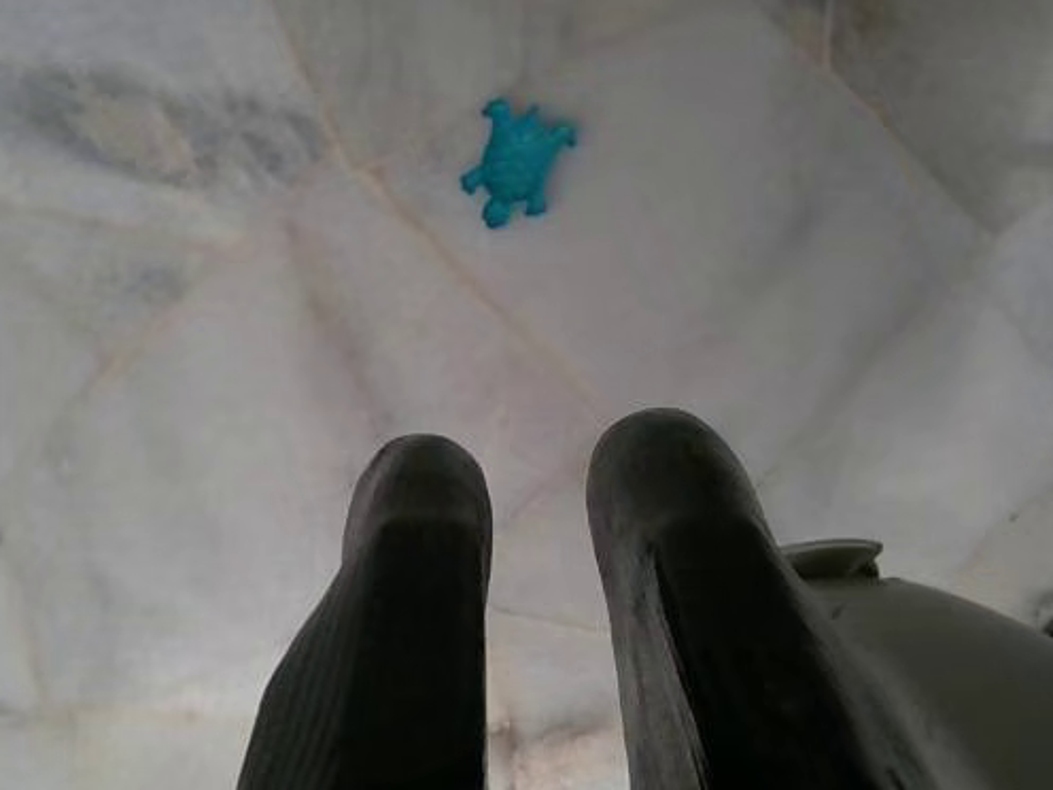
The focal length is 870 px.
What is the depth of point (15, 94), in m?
0.711
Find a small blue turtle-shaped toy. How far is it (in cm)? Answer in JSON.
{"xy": [525, 145], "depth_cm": 63.5}
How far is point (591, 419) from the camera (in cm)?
65.2
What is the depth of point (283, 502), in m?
0.686
